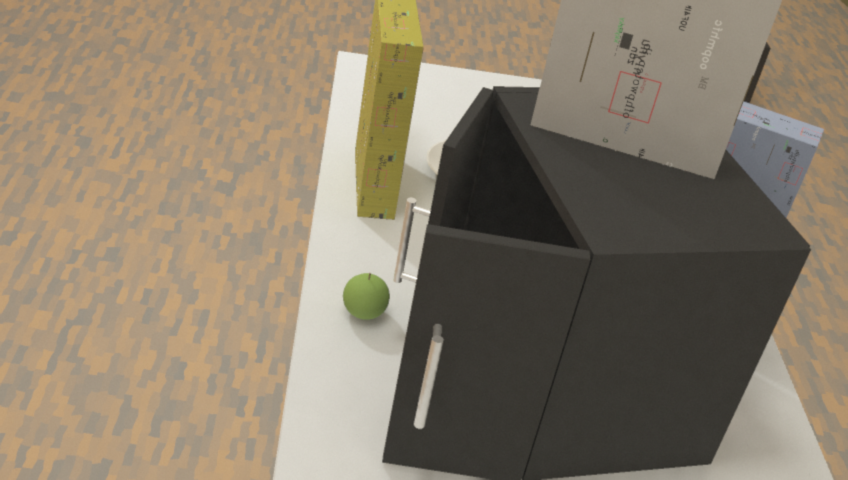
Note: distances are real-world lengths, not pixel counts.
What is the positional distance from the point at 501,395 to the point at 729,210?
12.01 inches

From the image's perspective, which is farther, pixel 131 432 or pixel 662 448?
pixel 131 432

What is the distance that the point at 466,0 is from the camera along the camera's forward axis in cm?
461.6

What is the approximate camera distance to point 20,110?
3289 mm

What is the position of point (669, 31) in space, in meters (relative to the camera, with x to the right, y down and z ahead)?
(0.250, -0.212, 1.038)

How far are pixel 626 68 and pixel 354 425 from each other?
1.637 feet

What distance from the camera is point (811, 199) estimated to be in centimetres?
362.1

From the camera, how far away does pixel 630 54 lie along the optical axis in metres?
1.063

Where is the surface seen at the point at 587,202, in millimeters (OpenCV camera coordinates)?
(165, -38, 1029)

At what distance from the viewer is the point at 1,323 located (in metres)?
2.493

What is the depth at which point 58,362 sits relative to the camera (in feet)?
7.932

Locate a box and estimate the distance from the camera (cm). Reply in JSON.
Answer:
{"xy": [387, 106], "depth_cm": 140.0}

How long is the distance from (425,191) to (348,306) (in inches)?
13.72

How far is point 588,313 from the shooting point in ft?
3.283

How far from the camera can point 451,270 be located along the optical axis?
38.06 inches

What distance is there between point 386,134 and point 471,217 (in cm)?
20.6

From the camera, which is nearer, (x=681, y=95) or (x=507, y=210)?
(x=681, y=95)

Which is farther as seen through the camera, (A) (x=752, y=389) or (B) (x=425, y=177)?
(B) (x=425, y=177)
